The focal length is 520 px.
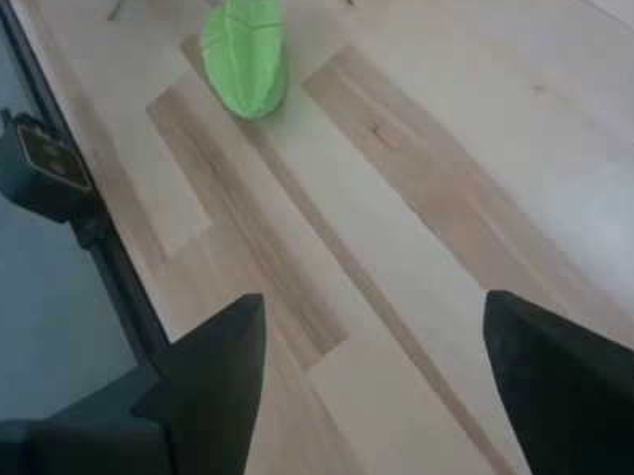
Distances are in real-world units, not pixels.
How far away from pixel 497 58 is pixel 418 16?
5.5 cm

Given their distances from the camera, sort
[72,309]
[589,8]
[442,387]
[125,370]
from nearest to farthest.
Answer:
1. [442,387]
2. [589,8]
3. [125,370]
4. [72,309]

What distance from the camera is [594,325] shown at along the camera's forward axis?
20.5 centimetres

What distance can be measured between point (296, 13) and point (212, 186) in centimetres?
12.3

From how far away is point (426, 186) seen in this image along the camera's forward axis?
0.25 meters

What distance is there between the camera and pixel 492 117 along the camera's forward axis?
9.86 inches

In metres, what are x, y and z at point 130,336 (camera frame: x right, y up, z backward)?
(-0.103, -0.055, -0.291)

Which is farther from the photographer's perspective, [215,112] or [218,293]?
[215,112]

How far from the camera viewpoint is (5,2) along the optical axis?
470 mm

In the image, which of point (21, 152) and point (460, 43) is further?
point (21, 152)

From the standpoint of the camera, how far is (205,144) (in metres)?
0.32

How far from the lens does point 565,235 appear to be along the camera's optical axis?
22.0 cm

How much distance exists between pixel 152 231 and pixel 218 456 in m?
0.25

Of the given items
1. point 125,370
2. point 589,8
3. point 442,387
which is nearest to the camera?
point 442,387

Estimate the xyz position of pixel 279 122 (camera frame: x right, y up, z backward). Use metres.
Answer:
(-0.022, 0.067, -0.301)

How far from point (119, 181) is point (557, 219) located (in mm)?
259

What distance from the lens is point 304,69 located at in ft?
1.01

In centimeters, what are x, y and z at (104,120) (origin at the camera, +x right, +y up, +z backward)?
(-14.7, 8.1, -36.2)

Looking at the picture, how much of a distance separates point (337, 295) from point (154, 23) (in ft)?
0.84

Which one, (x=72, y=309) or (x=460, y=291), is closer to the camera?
(x=460, y=291)

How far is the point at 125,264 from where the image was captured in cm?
31.1

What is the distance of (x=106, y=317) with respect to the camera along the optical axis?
303 millimetres

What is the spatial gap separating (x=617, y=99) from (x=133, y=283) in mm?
267
